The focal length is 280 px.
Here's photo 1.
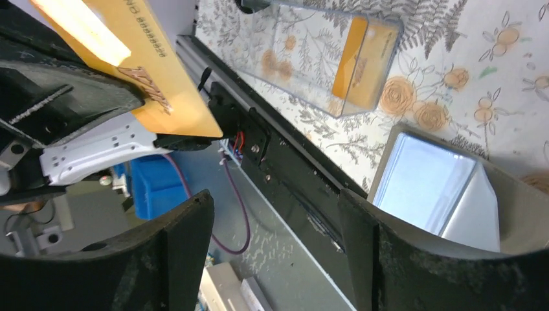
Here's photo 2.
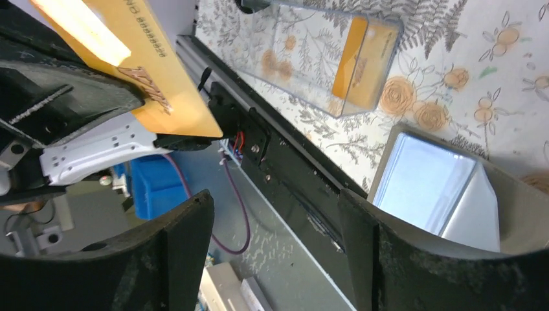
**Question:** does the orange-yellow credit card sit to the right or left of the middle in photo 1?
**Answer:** Right.

